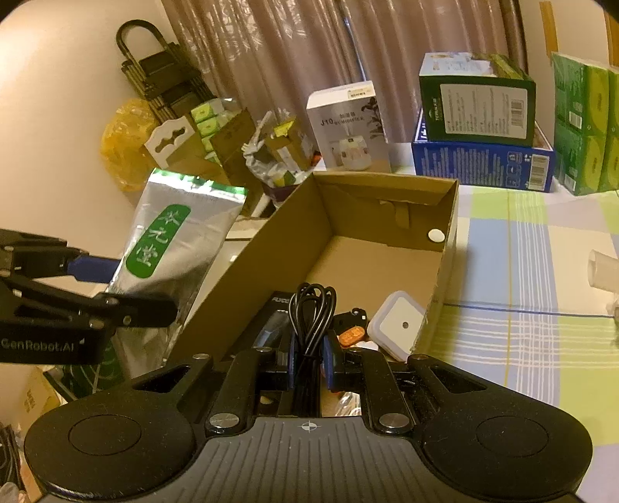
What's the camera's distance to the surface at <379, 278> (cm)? 40.3
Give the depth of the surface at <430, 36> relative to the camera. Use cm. 94.9
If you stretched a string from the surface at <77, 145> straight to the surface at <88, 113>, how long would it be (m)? 0.189
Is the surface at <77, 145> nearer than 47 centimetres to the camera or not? Nope.
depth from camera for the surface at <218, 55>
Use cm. 135.8
